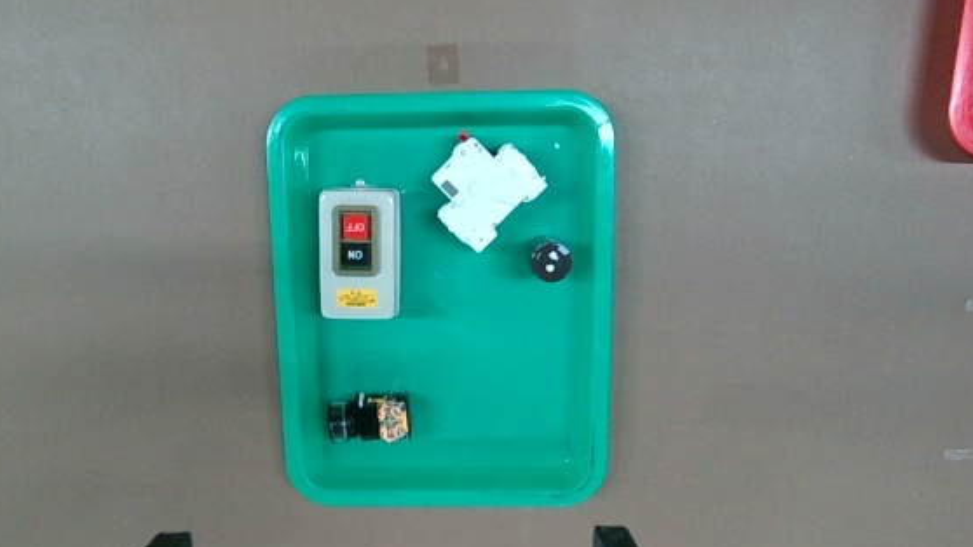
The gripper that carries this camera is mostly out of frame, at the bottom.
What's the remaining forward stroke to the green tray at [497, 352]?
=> Around 0.397 m
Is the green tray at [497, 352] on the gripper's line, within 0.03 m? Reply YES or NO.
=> NO
